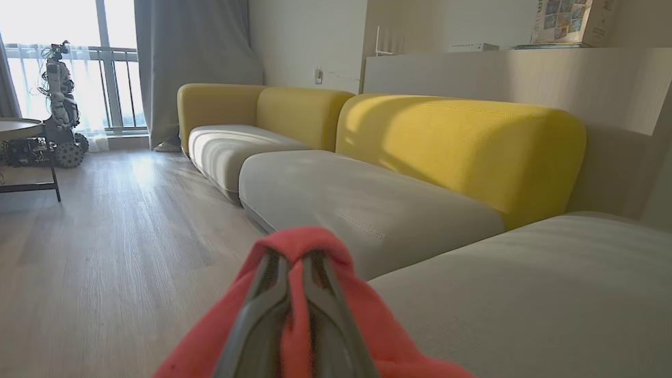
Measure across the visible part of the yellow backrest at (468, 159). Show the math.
True size ≈ 111.7 cm
Endpoints: (337, 141), (577, 175)
Size in the image = √((577 − 337)² + (175 − 141)²) = 242 px
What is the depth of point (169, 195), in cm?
212.4
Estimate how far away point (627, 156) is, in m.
1.042
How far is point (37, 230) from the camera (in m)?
1.592
